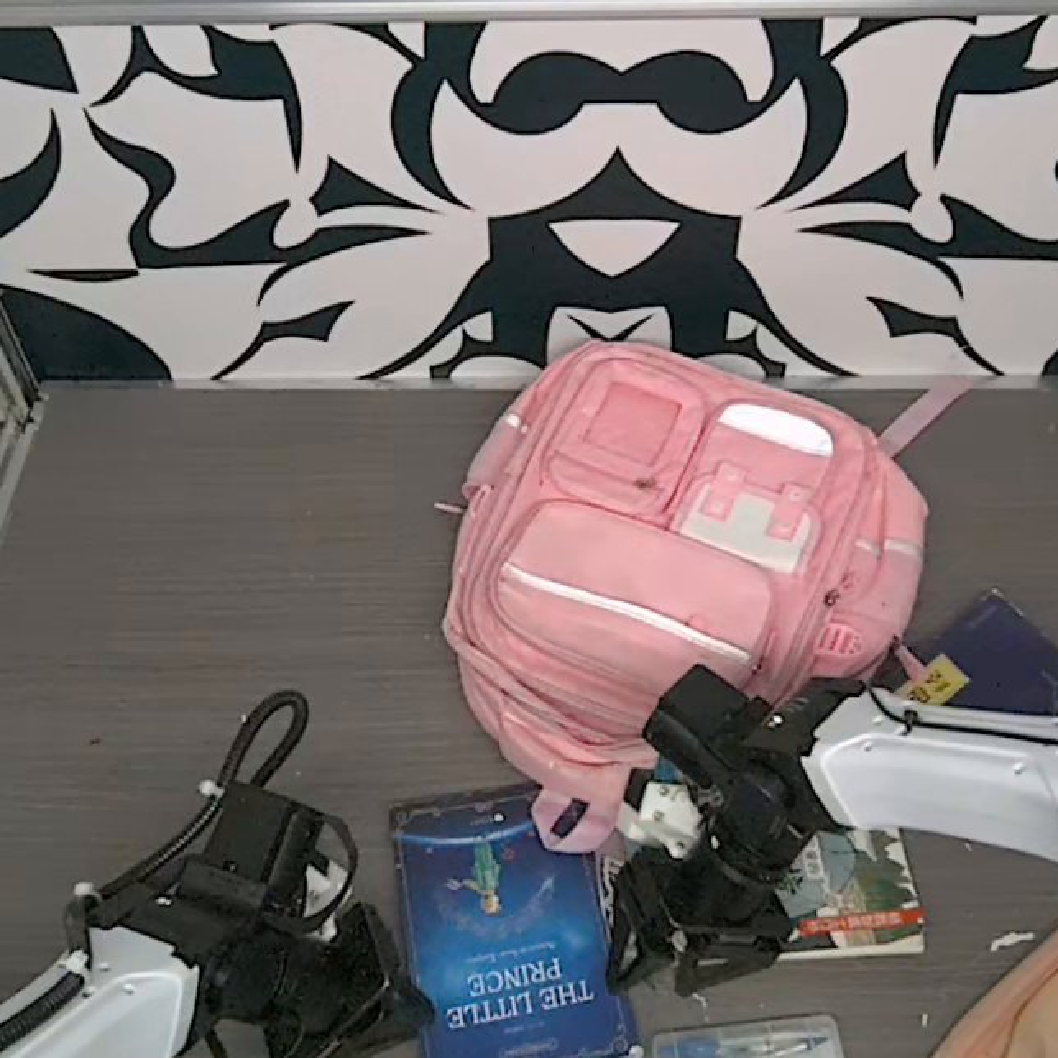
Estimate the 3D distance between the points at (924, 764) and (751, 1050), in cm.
32.8
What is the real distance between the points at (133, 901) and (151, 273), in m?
0.703
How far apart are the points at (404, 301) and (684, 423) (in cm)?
30.0
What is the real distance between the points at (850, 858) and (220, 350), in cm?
77.6
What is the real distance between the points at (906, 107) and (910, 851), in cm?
61.7
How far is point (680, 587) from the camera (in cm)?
102.1
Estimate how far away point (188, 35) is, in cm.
100.3
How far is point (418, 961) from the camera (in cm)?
87.1
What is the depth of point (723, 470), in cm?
109.7
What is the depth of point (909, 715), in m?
0.631
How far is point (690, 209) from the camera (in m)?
1.140
